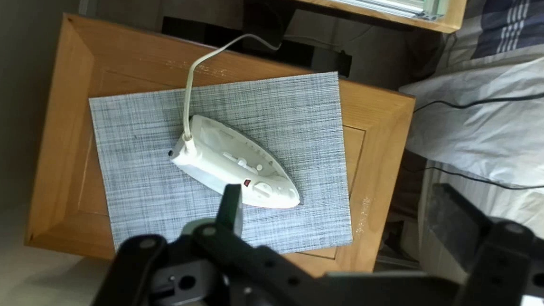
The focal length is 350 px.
The wooden desk at (70, 172) sits 62.5 centimeters from the camera.
The white pressing iron at (231, 164) sits 52.2 centimeters from the camera.
The point at (154, 81) sits 61.9 centimeters from the camera.
The wooden table at (70, 147) sits 62.0 centimeters from the camera.
The point at (237, 170) sits 51.9 centimeters from the camera.
